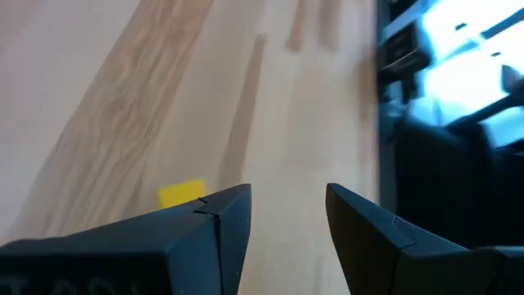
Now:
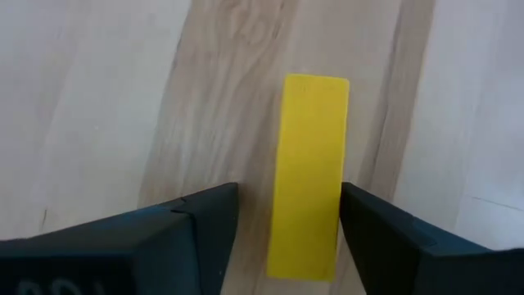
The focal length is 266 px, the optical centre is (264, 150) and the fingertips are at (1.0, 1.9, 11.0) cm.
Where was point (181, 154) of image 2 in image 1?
[52, 219]
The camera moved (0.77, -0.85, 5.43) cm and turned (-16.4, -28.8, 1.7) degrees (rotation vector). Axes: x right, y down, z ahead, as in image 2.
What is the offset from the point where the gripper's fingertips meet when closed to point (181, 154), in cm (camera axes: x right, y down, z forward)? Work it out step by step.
Match in image 1: (52, 219)
Lens distortion: small
With the camera's turn undone = (52, 219) rotated by (16.4, 28.8, -1.7) degrees = (222, 137)
Shift in x = 222 − 181 = 41 px
Pixels from centre = 222 − 264 = -42 px
Depth = (focal length × move right − pixels from centre × move ahead) ÷ shift = (266 × 0.77 − (-42) × 5.43) ÷ 41 = (204.82 − (-228.06)) ÷ 41 = 432.88 ÷ 41 = 10.6 cm
Right of the camera = (x − centre x) × depth ÷ focal length = (181 − 264) × 10.6 ÷ 266 = -3.3 cm
Down from the camera = (y − centre y) × depth ÷ focal length = (154 − 150) × 10.6 ÷ 266 = 0.2 cm
Offset = (right, down, depth) − fingertips = (-3.3, 0.2, 10.6) − (1.0, 1.9, 11.0) = (-4.3, -1.7, -0.4) cm
Between the fingers? maybe
